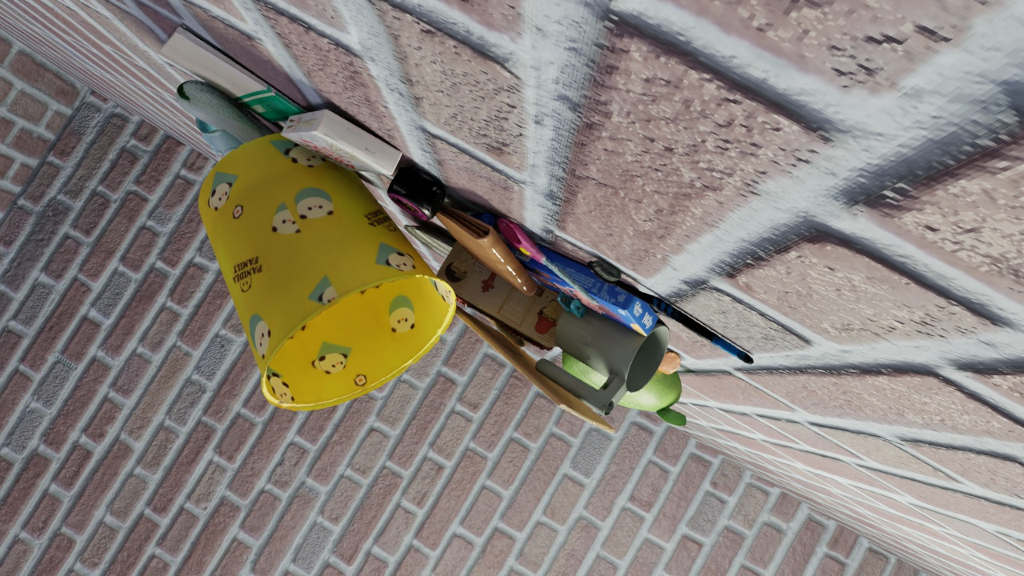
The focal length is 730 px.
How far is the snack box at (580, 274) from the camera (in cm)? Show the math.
Opposite edges: (512, 249), (657, 322)
Actual size: about 17.0 cm
Size in pixels = sqrt((657 - 512)^2 + (322 - 249)^2) = 162 px
Depth = focal length * actual size / size in pixels = 730 * 17.0 / 162 = 76.6 cm
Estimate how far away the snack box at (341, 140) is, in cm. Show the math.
Opposite edges: (289, 117), (396, 170)
Actual size: about 12.2 cm
Size in pixels = sqrt((396 - 289)^2 + (170 - 117)^2) = 119 px
Depth = focal length * actual size / size in pixels = 730 * 12.2 / 119 = 74.8 cm
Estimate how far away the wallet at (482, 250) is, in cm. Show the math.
Opposite edges: (442, 207), (537, 289)
Actual size: about 13.4 cm
Size in pixels = sqrt((537 - 442)^2 + (289 - 207)^2) = 125 px
Depth = focal length * actual size / size in pixels = 730 * 13.4 / 125 = 78.3 cm
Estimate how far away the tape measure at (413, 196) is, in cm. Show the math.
Opposite edges: (394, 176), (441, 208)
Actual size: about 5.8 cm
Size in pixels = sqrt((441 - 394)^2 + (208 - 176)^2) = 57 px
Depth = focal length * actual size / size in pixels = 730 * 5.8 / 57 = 74.3 cm
